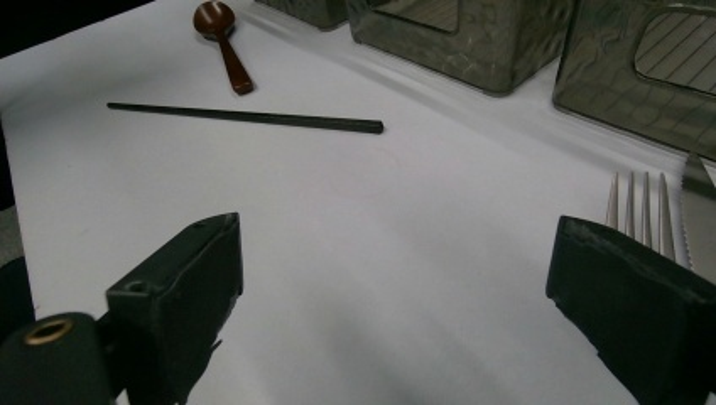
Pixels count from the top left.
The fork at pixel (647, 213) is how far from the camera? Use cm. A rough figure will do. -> 15 cm
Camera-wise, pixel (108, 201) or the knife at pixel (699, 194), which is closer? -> the knife at pixel (699, 194)
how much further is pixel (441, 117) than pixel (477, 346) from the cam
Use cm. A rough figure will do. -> 9 cm
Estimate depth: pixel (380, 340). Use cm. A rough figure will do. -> 14 cm
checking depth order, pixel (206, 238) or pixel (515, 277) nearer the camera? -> pixel (206, 238)
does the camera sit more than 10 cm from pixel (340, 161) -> yes
